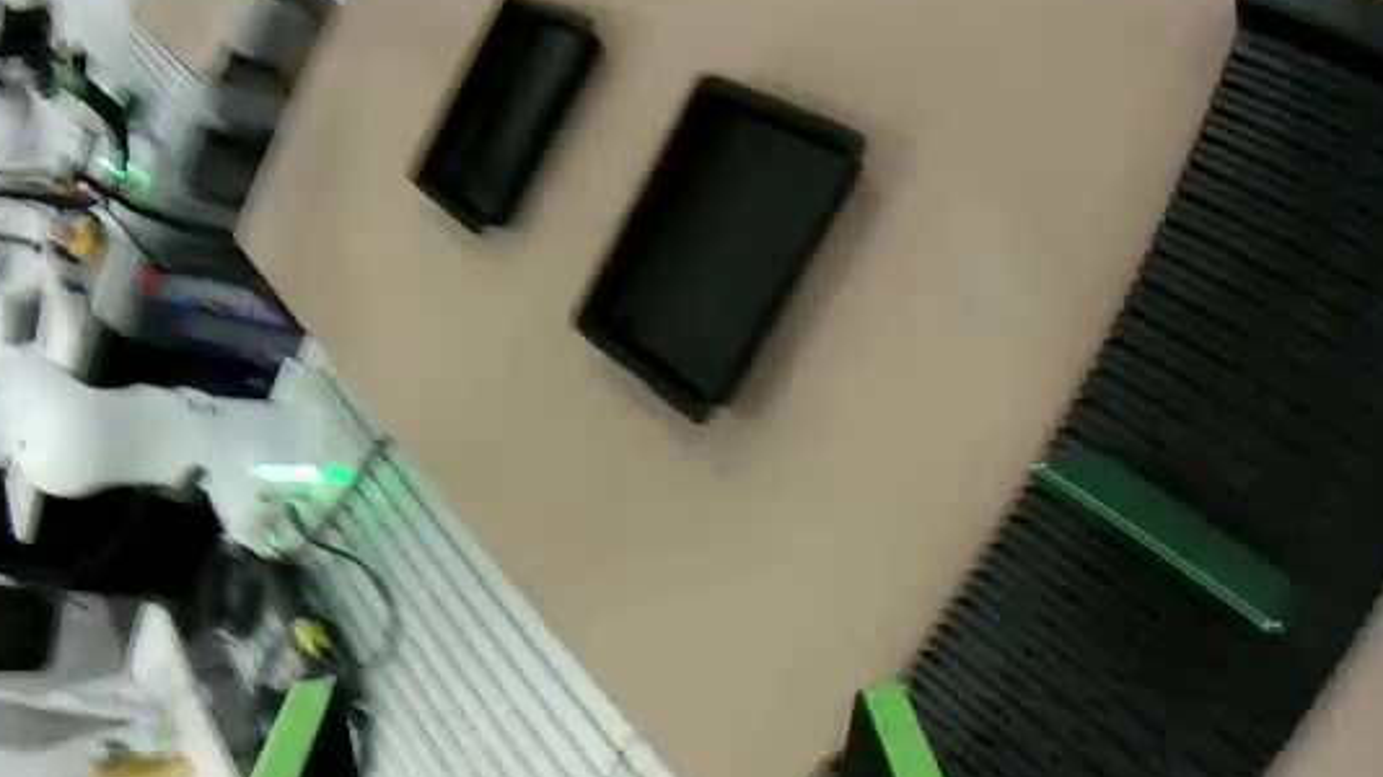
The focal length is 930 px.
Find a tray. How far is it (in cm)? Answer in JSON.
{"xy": [721, 236], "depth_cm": 57.3}
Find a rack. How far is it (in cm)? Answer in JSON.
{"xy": [1288, 317], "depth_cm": 32.2}
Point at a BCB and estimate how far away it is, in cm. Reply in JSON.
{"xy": [1153, 537], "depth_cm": 33.6}
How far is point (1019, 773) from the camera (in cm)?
38.4
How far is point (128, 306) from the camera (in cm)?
196.5
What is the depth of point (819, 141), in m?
0.51
